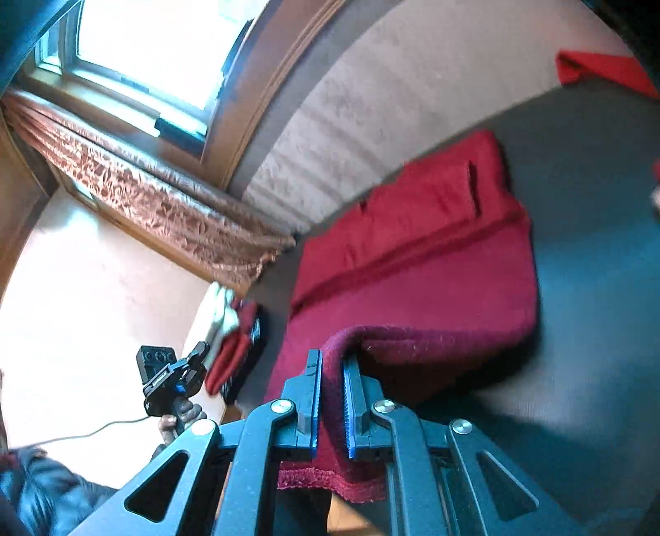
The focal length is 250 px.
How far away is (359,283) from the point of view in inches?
14.09

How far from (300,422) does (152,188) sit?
909 millimetres

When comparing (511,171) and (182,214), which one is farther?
(182,214)

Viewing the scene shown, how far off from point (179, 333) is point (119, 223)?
1.06 m

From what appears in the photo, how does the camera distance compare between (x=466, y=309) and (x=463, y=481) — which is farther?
(x=466, y=309)

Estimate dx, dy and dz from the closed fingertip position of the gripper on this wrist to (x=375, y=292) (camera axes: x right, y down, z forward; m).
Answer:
(0.057, -0.030, 0.191)

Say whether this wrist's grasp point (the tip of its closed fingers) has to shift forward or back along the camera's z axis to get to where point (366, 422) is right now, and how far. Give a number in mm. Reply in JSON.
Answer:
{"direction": "back", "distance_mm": 57}

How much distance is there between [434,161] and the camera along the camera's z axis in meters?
0.33

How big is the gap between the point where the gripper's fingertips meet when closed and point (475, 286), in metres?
0.17

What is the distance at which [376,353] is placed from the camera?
0.398 feet

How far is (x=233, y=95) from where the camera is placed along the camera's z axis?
1.472 ft

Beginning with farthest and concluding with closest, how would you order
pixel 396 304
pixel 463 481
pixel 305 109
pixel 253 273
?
pixel 253 273
pixel 305 109
pixel 396 304
pixel 463 481

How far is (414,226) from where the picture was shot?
29.9cm

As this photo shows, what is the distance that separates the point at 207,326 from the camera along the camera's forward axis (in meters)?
0.54

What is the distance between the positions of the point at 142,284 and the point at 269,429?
205.4cm

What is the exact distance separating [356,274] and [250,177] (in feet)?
1.84

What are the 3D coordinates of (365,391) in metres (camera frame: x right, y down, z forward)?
(0.013, 0.038, 0.088)

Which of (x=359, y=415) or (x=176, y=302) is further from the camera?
(x=176, y=302)

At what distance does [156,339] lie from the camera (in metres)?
1.54

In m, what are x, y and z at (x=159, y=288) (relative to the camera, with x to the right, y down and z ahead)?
(-1.304, 0.007, 1.624)

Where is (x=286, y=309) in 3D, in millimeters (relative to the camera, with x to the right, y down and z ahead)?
(-112, 56, 632)

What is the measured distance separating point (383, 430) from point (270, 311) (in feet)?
2.21

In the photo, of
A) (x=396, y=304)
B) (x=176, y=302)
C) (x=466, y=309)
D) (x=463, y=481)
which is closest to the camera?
(x=463, y=481)

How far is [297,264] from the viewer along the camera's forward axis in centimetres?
73.3

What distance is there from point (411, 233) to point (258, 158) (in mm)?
548

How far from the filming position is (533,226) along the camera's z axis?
19.8 cm

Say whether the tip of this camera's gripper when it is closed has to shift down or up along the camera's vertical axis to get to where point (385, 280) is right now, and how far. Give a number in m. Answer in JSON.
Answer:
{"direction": "up", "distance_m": 0.045}
